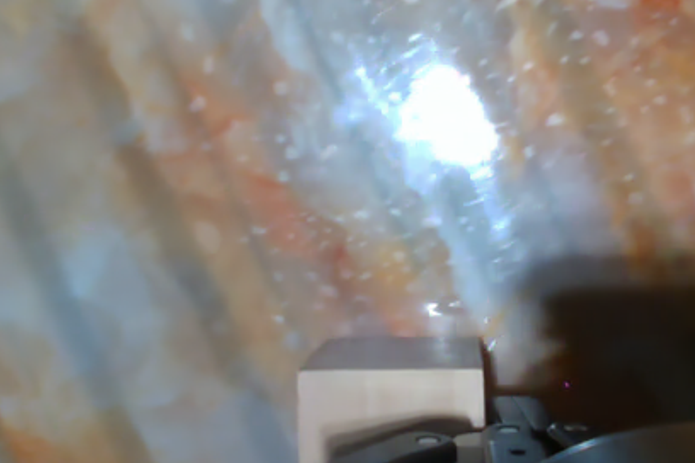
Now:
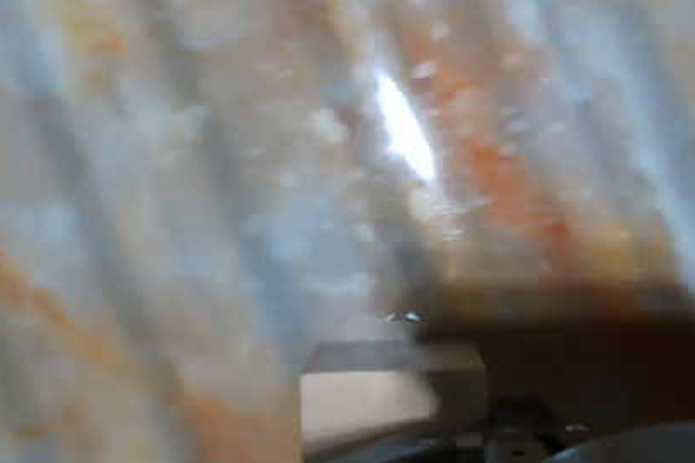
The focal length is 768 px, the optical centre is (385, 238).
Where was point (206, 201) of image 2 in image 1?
[9, 246]
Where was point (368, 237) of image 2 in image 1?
[159, 271]
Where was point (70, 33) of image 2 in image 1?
out of view
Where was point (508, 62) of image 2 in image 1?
[278, 90]
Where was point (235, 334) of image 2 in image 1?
[44, 370]
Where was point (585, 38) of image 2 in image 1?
[349, 60]
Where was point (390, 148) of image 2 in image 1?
[173, 184]
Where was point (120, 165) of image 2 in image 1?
out of view
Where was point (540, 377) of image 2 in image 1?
hidden
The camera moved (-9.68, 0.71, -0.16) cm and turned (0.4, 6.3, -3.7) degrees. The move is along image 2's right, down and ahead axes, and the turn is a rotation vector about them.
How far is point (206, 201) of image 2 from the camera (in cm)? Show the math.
Match in image 1: (9, 246)
Lens distortion: small
With the camera's turn undone = (9, 246) rotated by (-0.4, -6.3, 3.7) degrees = (-102, 223)
Shift in x = -102 − 206 = -308 px
Pixels from centre = -102 − 385 = -487 px
Depth = (focal length × move right − pixels from centre × move ahead) ÷ shift = (768 × (-9.68) − (-487) × (-0.16)) ÷ (-308) = (-7434.24 − 77.92) ÷ (-308) = -7512.16 ÷ (-308) = 24.4 cm
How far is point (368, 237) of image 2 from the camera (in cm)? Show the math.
Match in image 1: (159, 271)
Lens distortion: small
With the camera's turn undone = (159, 271) rotated by (-0.4, -6.3, 3.7) degrees = (62, 260)
Shift in x = 62 − 368 = -306 px
Pixels from centre = 62 − 385 = -323 px
Depth = (focal length × move right − pixels from centre × move ahead) ÷ shift = (768 × (-9.68) − (-323) × (-0.16)) ÷ (-306) = (-7434.24 − 51.68) ÷ (-306) = -7485.92 ÷ (-306) = 24.5 cm
